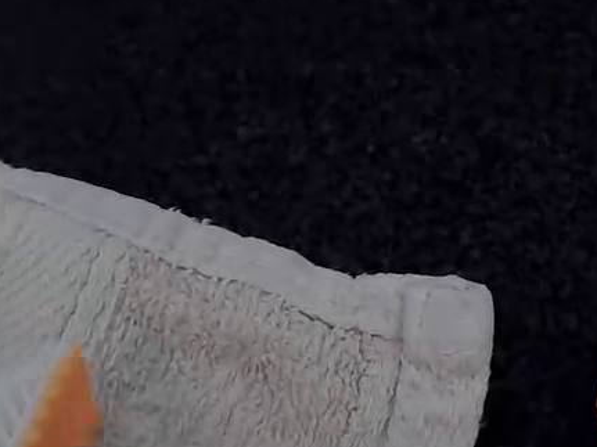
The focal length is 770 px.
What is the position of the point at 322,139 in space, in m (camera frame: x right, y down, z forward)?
(0.004, -0.015, 0.135)

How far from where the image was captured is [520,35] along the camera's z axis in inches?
5.30

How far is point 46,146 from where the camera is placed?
14.7cm

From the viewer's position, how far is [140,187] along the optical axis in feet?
0.45

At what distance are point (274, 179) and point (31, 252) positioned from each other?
4.7 cm

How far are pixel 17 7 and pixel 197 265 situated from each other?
3.41 inches

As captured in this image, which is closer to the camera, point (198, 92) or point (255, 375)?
point (255, 375)

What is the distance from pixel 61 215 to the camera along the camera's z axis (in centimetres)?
13.6

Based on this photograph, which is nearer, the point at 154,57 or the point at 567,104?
the point at 567,104

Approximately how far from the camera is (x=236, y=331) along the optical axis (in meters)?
0.12

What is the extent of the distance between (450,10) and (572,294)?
0.194 ft

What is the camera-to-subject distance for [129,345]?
0.12m

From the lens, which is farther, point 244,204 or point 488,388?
point 244,204

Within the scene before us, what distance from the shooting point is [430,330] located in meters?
0.11

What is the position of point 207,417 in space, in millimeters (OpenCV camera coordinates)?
(-15, 30, 116)

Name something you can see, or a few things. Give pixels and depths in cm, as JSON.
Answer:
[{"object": "towel", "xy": [258, 377], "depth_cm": 11.7}]

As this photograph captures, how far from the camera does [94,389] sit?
11.9 cm

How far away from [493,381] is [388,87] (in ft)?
0.18
